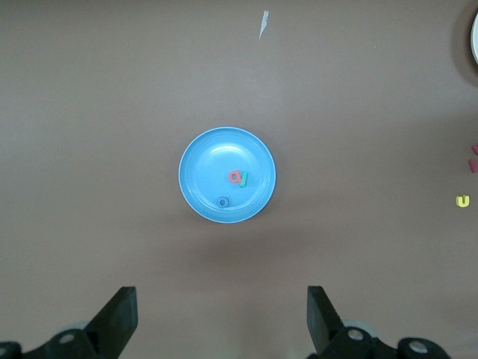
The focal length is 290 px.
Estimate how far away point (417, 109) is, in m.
0.593
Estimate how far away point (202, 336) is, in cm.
67.1
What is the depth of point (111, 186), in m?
0.617
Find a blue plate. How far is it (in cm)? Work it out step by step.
Position in the image: (226, 166)
Edge pixels: (178, 175), (275, 175)
Size in the image = 275 − 178 = 97 px
Actual size ≈ 19.7 cm
Distance = focal length × actual size ÷ size in the image = 290 × 19.7 ÷ 97 = 58.9 cm
